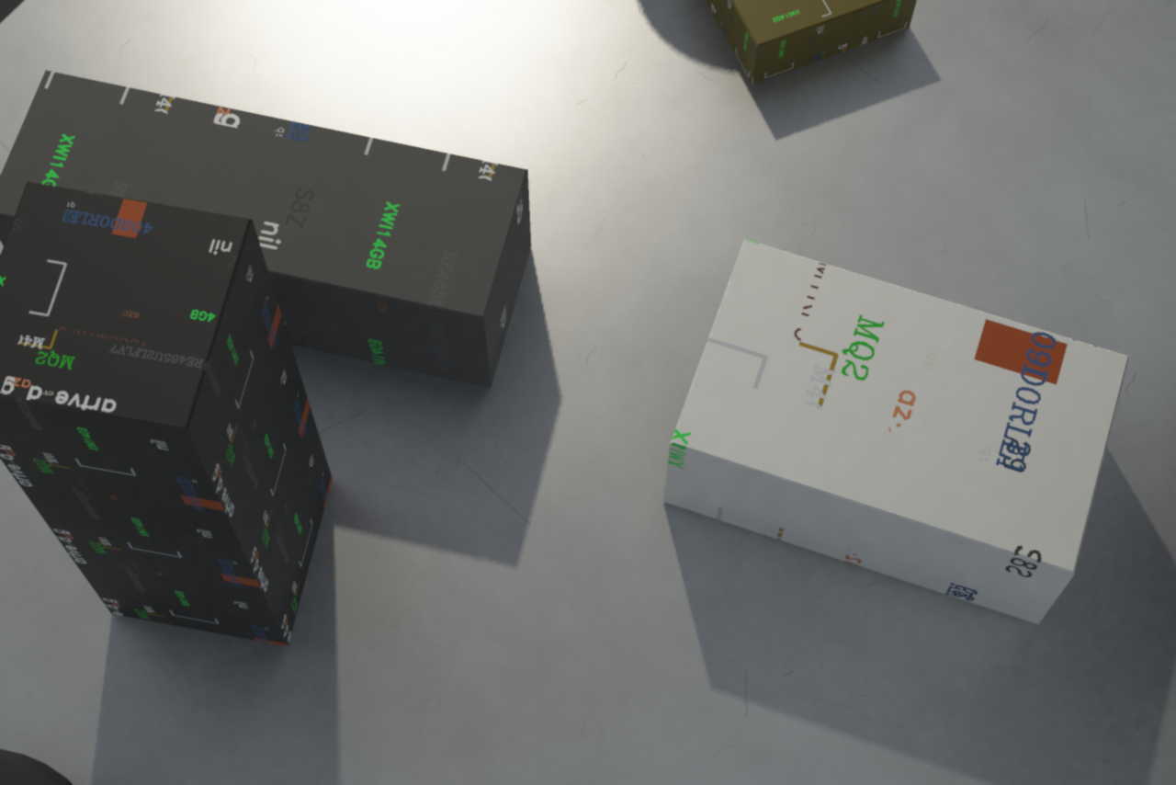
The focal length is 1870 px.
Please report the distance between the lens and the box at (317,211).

73.5 cm

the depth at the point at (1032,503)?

68.8 cm

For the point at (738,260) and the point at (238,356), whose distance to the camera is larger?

the point at (738,260)

